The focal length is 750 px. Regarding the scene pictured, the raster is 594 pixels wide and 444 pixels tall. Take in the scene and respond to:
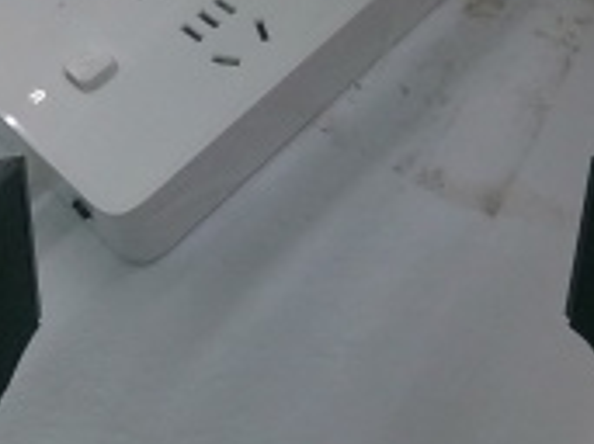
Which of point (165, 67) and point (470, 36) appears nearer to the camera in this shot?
point (165, 67)

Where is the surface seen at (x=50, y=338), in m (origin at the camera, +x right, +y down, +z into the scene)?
(-0.064, 0.030, 0.192)

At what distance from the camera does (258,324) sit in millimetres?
193

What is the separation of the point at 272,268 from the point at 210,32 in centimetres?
6.6

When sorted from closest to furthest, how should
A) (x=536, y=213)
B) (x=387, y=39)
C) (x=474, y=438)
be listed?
(x=474, y=438) < (x=536, y=213) < (x=387, y=39)

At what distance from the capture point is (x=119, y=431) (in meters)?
0.180

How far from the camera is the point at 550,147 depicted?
0.703 feet

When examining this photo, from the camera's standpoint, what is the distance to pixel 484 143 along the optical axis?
0.216 m

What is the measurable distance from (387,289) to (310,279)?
2.0cm

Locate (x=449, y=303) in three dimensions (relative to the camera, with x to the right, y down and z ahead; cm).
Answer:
(3.8, 2.0, 19.4)

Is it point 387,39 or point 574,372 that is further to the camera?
point 387,39

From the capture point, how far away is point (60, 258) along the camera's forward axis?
20.4 cm

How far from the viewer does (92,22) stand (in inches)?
8.10

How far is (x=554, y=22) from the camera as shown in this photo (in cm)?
23.6

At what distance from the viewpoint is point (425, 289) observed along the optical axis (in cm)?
19.6

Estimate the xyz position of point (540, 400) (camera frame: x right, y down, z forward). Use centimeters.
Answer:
(5.6, 4.1, 18.2)

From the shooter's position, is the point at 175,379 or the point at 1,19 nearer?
the point at 175,379

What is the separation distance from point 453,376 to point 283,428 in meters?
0.042

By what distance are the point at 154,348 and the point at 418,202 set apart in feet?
0.264

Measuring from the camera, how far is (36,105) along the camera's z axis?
19.3 centimetres

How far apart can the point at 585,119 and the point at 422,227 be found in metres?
0.059

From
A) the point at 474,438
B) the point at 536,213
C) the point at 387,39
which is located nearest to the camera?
the point at 474,438

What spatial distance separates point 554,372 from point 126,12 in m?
0.146
